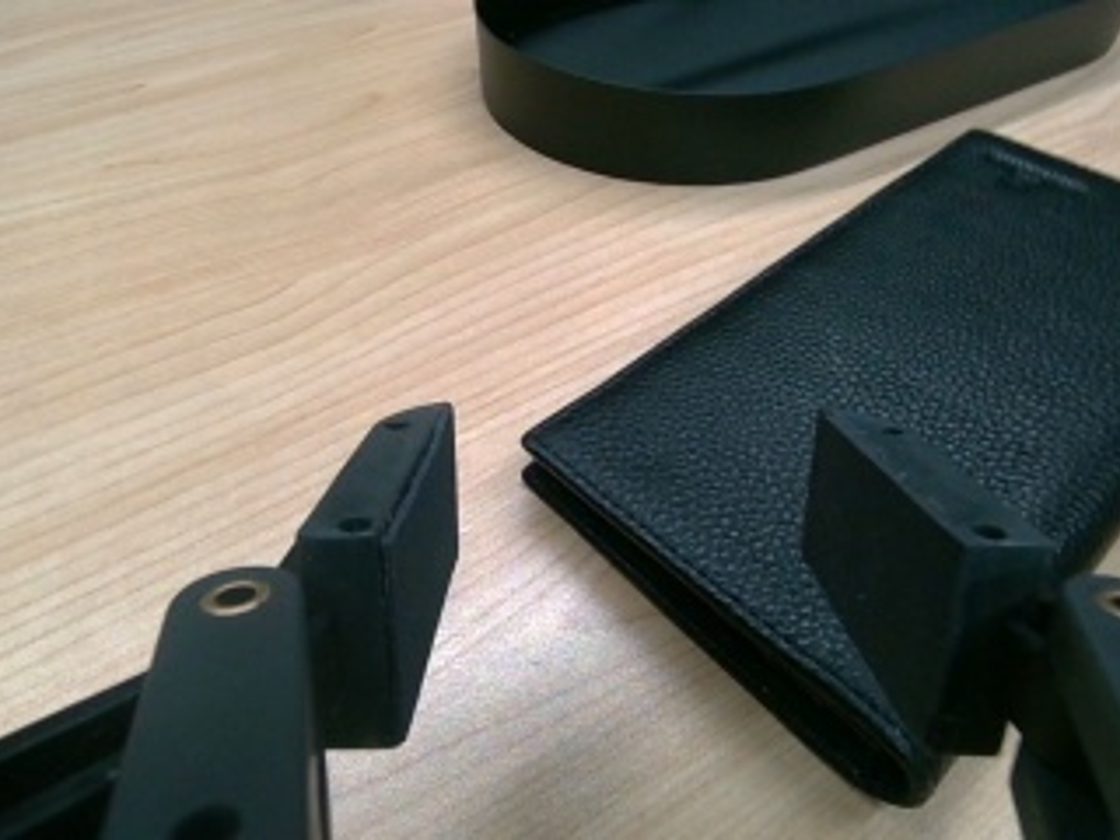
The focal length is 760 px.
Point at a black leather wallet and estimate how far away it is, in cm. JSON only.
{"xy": [1027, 309], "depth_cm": 18.4}
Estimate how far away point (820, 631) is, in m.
0.13
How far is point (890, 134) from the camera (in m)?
0.26
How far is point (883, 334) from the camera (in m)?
0.18
